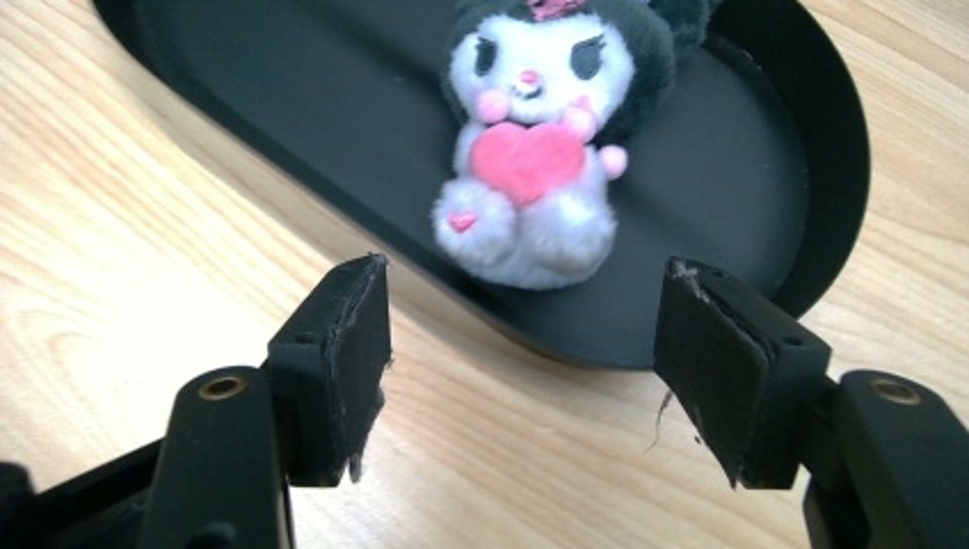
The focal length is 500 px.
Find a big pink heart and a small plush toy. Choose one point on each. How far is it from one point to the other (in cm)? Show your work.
Big pink heart: at (526, 158), depth ≈ 14.0 cm
Small plush toy: at (561, 74), depth ≈ 14.7 cm
Difference across the image ≈ 2.9 cm
Depth difference = 14.7 - 14.0 = 0.7 cm
Distance = √(difference across the image² + depth difference²) = √(2.9² + 0.7²) = 3.0 cm
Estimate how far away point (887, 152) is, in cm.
19.4
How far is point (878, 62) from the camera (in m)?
0.203
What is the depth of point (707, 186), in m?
0.188
